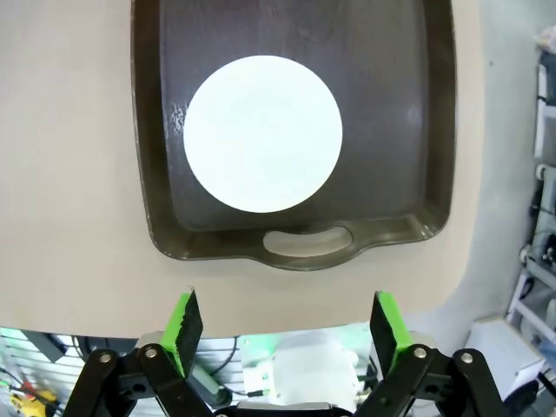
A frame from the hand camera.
the spot at (401,337) depth value = 10.3 centimetres.
the spot at (213,205) depth value = 29.0 centimetres.
the spot at (299,174) depth value = 22.9 centimetres.
the spot at (499,119) depth value = 124.3 centimetres.
the spot at (280,34) depth value = 24.4 centimetres.
the spot at (253,257) depth value = 28.5 centimetres.
the spot at (544,119) distance from viewpoint = 124.3 centimetres.
estimated 3D distance, the spot at (544,119) to the spot at (499,119) = 39.1 centimetres.
